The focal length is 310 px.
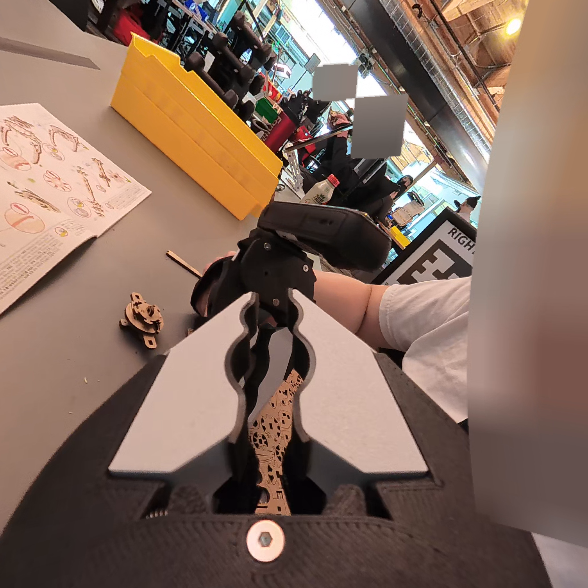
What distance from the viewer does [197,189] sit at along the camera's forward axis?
54.0 centimetres

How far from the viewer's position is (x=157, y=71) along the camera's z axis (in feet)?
1.564

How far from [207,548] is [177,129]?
0.583 m

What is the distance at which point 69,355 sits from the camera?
0.618 feet

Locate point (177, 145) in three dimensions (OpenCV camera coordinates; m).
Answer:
(-0.193, -0.240, 0.527)

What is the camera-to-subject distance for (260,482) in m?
0.227

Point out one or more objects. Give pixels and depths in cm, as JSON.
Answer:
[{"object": "sheet", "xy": [271, 426], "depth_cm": 27.8}, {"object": "yellow bin", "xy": [192, 129], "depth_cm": 51.4}, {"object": "thin wooden stick", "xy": [184, 263], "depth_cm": 35.2}, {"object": "open instruction leaflet", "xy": [1, 206], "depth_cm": 20.6}]

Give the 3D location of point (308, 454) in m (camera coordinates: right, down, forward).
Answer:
(0.003, 0.037, 0.068)

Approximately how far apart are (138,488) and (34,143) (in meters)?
0.376

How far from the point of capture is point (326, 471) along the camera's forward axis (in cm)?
6.6

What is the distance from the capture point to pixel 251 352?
9.91 inches

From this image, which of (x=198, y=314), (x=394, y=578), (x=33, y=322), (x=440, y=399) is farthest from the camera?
(x=440, y=399)

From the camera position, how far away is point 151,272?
11.92 inches

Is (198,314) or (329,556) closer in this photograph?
(329,556)

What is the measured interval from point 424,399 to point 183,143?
562 millimetres

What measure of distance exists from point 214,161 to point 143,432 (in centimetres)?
54.1

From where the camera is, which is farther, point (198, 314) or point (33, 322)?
point (198, 314)

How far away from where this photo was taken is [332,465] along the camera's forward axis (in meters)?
0.064
